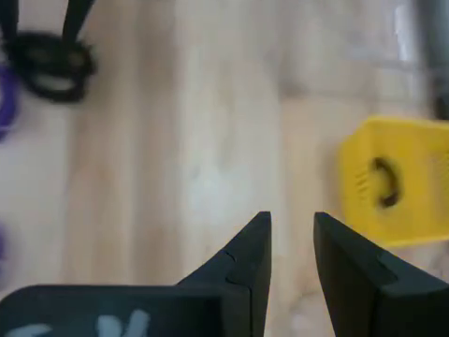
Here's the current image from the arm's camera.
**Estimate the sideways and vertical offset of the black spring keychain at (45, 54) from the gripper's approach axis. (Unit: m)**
0.169 m left / 0.057 m up

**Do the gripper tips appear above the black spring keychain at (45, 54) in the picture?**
no

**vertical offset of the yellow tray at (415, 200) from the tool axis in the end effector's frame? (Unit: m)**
0.099 m down

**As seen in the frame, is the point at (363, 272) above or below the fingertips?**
below

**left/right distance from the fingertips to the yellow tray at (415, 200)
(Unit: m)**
0.160 m right

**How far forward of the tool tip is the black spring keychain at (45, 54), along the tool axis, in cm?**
13.5 cm

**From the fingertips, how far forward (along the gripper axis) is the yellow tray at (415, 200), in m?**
0.215 m

